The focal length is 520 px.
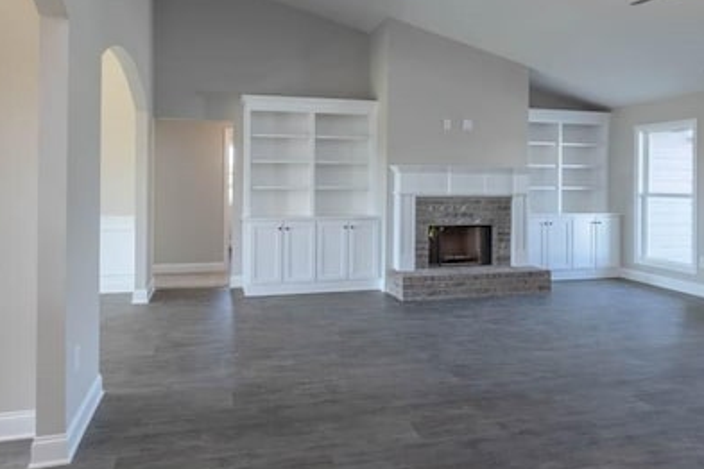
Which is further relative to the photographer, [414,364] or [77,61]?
[414,364]

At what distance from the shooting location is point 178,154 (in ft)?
25.5

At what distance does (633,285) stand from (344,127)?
14.7ft

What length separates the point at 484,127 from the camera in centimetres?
683

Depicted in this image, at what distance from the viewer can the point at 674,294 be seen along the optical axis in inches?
265

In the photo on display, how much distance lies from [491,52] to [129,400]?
5.78 metres

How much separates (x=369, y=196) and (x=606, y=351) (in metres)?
3.51

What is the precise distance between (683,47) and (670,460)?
4435 millimetres

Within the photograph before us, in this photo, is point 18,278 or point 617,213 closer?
point 18,278

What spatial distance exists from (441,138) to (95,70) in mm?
4560

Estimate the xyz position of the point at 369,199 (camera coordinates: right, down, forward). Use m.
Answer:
(0.23, -0.49, 7.03)

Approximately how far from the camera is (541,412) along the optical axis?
3.30 m

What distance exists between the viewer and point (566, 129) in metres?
7.86

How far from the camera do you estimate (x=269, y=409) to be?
330cm

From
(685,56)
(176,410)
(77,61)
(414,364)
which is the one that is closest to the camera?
(77,61)

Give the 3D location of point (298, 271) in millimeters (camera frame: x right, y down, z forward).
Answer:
(-685, 440, 6585)

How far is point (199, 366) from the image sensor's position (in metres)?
4.03

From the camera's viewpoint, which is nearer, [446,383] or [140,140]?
[446,383]

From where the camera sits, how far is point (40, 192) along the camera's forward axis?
250 cm

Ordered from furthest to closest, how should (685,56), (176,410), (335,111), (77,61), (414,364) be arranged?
(335,111) > (685,56) > (414,364) > (176,410) > (77,61)

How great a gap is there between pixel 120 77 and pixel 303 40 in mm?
2398

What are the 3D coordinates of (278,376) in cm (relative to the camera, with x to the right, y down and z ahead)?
(-53, 101, 383)

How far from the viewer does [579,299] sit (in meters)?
6.35
